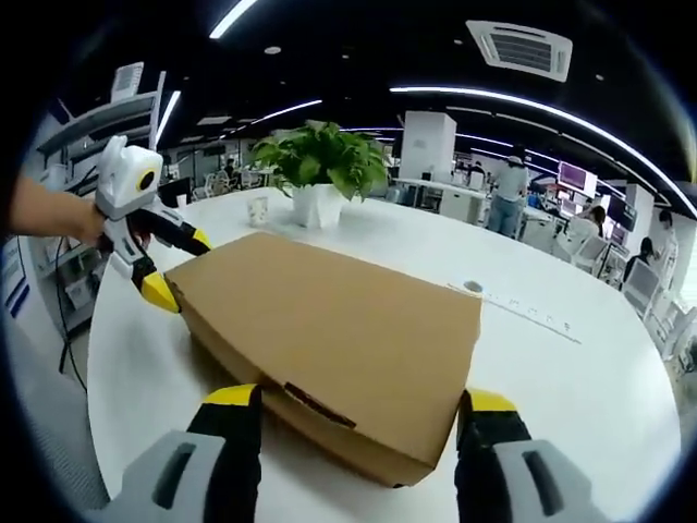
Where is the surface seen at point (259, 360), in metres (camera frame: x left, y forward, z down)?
(0.054, 0.113, 0.043)

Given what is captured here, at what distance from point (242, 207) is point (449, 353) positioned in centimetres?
103.2

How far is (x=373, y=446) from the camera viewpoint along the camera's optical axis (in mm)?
83

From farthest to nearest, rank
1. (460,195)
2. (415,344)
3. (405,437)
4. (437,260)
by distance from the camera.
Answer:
(460,195), (437,260), (415,344), (405,437)

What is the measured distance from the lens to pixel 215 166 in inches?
202.07

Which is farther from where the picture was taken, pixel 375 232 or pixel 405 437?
pixel 375 232

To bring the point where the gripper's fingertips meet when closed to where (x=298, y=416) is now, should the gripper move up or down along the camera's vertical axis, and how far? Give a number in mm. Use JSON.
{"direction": "down", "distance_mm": 22}

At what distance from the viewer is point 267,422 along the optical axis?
15.9 centimetres

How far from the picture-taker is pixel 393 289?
0.588ft

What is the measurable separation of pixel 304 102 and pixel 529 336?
5890 millimetres

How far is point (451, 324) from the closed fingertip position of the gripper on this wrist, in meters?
0.061

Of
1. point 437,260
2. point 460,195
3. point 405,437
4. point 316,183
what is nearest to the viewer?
point 405,437

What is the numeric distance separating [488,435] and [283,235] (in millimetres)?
589

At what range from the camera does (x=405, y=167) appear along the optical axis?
16.935 feet

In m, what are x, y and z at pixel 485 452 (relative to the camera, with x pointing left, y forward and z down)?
(-0.042, 0.052, 0.057)

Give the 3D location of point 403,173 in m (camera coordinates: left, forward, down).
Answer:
(-1.143, 5.230, -2.698)

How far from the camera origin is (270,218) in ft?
2.354

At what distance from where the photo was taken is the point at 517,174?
1872 millimetres

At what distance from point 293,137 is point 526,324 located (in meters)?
0.589

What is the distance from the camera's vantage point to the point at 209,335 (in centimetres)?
14.8

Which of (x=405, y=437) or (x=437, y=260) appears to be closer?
(x=405, y=437)

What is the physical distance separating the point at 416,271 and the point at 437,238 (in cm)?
25.8

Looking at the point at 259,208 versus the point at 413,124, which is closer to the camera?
the point at 259,208

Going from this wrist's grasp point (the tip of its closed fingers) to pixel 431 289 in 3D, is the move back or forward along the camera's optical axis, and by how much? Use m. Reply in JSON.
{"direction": "forward", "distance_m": 0.054}

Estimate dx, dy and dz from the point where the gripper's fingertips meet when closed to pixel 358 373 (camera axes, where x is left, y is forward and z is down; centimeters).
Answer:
(1.1, -1.8, -0.9)

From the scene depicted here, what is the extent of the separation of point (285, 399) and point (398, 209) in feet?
3.107

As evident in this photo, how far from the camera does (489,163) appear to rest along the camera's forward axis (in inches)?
194.00
